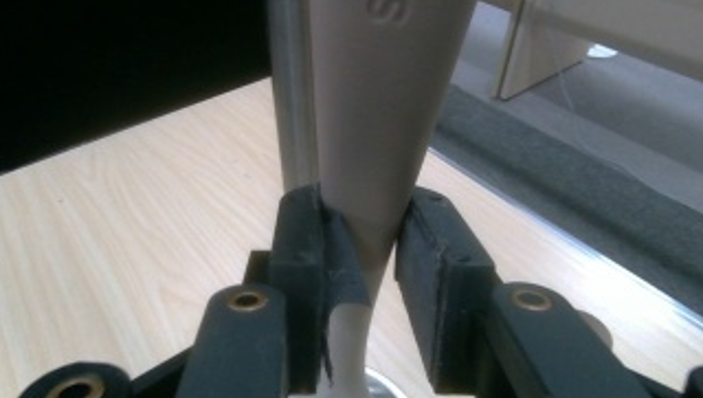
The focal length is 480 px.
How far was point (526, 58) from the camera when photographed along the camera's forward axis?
191.2cm

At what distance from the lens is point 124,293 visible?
1.439 feet

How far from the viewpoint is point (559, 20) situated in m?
1.68

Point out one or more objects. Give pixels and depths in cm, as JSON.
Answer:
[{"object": "handle", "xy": [389, 69], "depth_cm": 7.3}]

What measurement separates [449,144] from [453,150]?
0.04m

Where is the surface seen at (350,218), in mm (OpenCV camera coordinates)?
(0, 4, 96)

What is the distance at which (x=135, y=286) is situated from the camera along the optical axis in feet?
1.46

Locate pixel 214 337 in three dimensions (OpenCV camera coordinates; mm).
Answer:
(-18, 18, 63)

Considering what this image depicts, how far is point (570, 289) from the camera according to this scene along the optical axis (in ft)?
1.53

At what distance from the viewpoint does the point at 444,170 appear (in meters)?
0.59

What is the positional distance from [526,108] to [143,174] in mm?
1666

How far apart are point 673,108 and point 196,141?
1.97m

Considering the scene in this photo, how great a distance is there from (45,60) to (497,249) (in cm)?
60.2

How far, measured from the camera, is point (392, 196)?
0.303ft

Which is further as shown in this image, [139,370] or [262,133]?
[262,133]

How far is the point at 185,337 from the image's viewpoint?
41.0cm

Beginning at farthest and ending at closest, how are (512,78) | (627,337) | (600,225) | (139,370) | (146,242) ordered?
(512,78) → (600,225) → (146,242) → (627,337) → (139,370)
